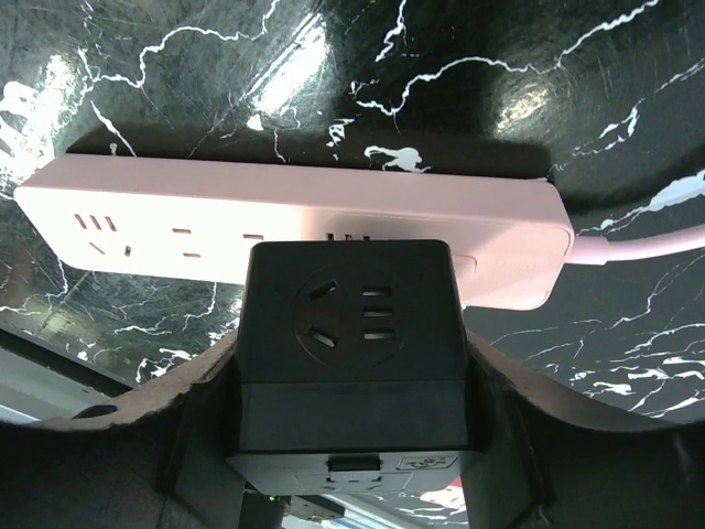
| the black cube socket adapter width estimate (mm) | 54 |
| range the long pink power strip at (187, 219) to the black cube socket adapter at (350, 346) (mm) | 87 |
